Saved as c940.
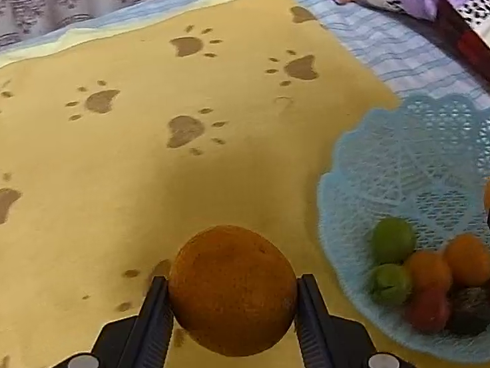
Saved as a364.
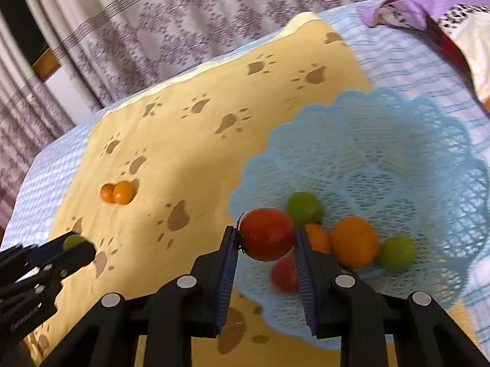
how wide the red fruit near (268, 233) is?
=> ~2.6 centimetres.
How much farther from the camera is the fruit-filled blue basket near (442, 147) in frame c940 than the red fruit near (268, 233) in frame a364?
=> 20.4 centimetres.
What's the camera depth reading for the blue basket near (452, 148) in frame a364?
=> ~15.6 centimetres.
